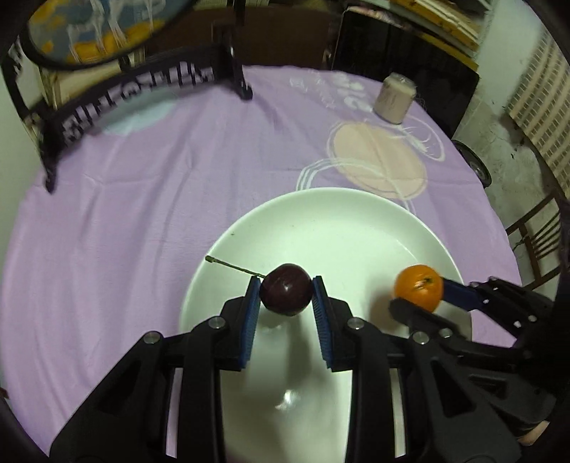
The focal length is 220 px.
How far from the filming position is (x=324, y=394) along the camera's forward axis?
0.13 m

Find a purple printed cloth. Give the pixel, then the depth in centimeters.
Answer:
(125, 213), 19.0 centimeters

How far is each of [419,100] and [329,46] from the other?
0.57m

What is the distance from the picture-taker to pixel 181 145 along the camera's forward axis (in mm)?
246

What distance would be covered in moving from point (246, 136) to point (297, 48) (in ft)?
2.74

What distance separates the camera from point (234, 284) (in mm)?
158

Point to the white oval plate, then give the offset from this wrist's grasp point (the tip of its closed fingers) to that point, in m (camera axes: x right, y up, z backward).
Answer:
[321, 231], offset (0.033, 0.030, -0.064)

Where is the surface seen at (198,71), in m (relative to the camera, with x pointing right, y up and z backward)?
(-0.151, 0.272, -0.291)

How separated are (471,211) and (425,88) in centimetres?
156.9

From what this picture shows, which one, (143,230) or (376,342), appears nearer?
(376,342)

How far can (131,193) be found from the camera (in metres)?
0.20

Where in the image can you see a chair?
(538, 235)

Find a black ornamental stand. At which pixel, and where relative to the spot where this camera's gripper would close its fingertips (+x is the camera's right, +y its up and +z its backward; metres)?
[143,85], offset (-0.233, 0.265, -0.116)

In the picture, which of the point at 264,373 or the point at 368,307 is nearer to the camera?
the point at 264,373

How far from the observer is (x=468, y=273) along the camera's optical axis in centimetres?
20.2

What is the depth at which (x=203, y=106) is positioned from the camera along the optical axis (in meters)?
0.30

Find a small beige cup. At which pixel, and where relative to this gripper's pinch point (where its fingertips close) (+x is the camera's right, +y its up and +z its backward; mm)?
(394,96), offset (194, 265, -173)

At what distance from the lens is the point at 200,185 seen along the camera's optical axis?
0.22 m

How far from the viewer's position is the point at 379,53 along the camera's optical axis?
1595 millimetres

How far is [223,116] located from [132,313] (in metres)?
0.28

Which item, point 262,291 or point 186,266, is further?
point 186,266

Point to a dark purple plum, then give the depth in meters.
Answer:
[285,294], 0.111 meters

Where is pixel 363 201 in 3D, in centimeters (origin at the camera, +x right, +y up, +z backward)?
(7.4, 2.3, -19.7)
